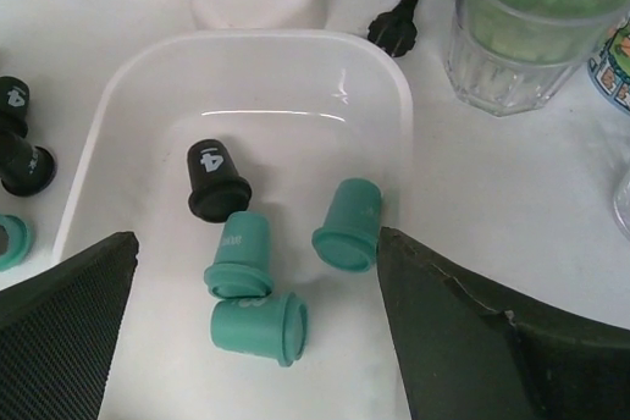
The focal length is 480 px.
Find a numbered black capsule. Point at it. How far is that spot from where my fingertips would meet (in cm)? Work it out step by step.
Where the fingertips would meet: pixel (237, 245), depth ≈ 14.9 cm
Numbered black capsule: pixel (221, 193), depth ≈ 26.3 cm
Ahead = object depth - fingertip depth = 26.3 - 14.9 = 11.4 cm
Right of the fingertips ≈ -1.3 cm
Down from the fingertips ≈ -1.4 cm
Straight-line distance = sqrt(ahead^2 + right^2 + down^2) = sqrt(11.4^2 + (-1.3)^2 + (-1.4)^2) = 11.6 cm
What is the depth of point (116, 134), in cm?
26.9
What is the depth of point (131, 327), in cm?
27.3
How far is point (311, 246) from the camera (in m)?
0.274
